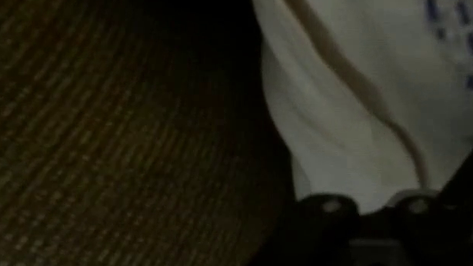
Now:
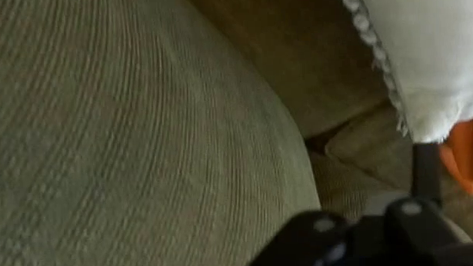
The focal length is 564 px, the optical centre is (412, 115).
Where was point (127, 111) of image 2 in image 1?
hidden
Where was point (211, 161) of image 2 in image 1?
hidden
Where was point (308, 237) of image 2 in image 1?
on the gripper
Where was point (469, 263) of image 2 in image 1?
on the gripper
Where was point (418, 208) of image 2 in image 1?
on the gripper
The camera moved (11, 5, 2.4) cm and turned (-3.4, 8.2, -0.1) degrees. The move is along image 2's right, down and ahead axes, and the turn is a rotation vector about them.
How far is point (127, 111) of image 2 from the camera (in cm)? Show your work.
Same point in image 1: hidden, so can't triangulate
Depth by eye ≈ 32.1 cm
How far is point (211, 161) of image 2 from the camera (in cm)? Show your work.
Same point in image 1: hidden, so can't triangulate
Depth by eye ≈ 37.8 cm
